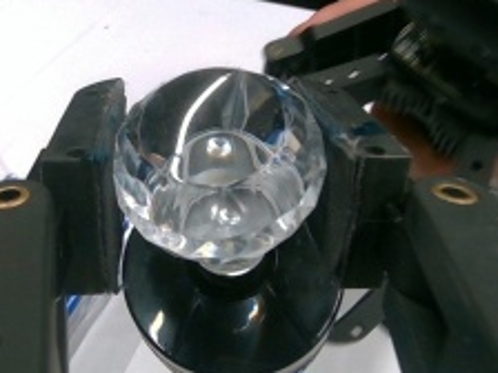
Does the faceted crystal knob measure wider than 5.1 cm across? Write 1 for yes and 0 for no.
0
